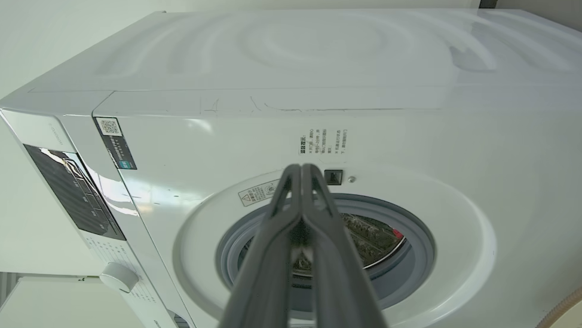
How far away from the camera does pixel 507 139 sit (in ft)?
0.974

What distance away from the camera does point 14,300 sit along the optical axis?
1.432m

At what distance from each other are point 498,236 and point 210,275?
43.6 cm

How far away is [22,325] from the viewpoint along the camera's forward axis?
133.1cm

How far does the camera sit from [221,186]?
34.3 cm

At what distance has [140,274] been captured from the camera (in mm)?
477

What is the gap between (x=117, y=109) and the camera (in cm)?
29.5

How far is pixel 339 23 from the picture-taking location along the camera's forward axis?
55.8cm

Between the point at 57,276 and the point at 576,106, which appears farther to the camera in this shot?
the point at 57,276

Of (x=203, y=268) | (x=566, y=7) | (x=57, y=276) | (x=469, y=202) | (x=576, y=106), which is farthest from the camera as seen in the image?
(x=57, y=276)

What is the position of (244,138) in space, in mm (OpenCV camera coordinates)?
(-48, -26, 301)

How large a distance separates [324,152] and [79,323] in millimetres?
1613

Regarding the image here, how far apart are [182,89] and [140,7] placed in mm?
625

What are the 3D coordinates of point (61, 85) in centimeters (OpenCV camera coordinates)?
(-26.5, -9.0, 33.9)

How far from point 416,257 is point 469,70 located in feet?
0.922

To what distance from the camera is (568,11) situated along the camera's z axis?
21.02 inches

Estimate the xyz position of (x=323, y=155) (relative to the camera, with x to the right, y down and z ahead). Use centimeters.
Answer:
(3.4, -1.0, 31.1)

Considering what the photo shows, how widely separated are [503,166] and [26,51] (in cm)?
117.7

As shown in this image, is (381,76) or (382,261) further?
(382,261)

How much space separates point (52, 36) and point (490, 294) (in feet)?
3.960

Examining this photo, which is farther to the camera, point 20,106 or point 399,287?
point 399,287

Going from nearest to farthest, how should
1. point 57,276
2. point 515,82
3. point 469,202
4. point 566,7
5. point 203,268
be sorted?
point 515,82, point 469,202, point 203,268, point 566,7, point 57,276

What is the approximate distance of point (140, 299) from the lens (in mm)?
542
